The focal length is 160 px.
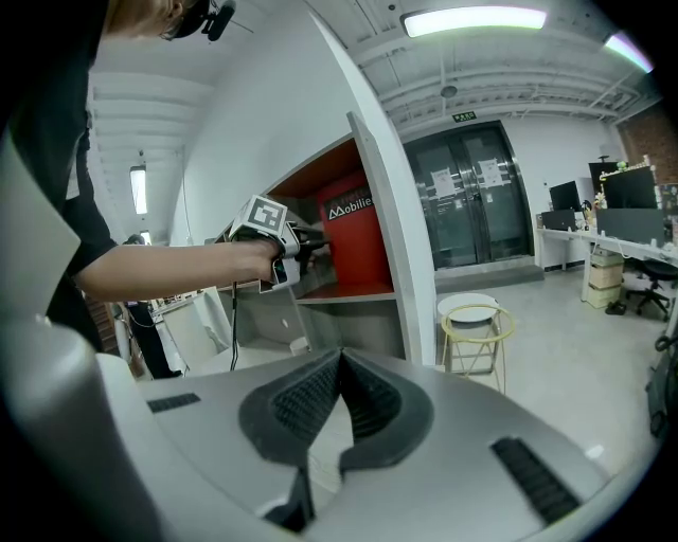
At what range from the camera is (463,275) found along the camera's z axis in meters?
2.380

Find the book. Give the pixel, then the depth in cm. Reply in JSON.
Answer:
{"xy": [349, 245], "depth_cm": 38.3}

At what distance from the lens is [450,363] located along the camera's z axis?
950mm

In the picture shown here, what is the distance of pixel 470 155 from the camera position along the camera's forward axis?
192.3 centimetres

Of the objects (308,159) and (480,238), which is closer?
(308,159)

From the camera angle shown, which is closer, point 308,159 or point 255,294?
point 308,159

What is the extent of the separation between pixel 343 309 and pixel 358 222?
0.276m

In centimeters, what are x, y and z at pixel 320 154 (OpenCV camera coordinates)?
(-4.1, -22.1, 25.9)

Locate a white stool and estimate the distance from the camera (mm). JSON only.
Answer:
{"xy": [473, 314], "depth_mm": 989}

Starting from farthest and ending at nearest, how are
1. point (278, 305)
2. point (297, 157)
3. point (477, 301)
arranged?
point (477, 301) → point (278, 305) → point (297, 157)

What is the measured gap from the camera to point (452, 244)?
2511mm

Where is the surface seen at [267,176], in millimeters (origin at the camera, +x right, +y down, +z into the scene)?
(-289, -370, 532)

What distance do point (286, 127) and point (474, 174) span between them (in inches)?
122.66

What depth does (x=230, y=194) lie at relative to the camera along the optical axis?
707 mm

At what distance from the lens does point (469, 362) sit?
873 millimetres

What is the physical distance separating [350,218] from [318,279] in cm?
20.7

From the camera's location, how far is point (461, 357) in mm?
903

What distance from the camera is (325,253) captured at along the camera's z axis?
0.465 m

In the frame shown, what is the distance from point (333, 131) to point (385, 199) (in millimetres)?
316
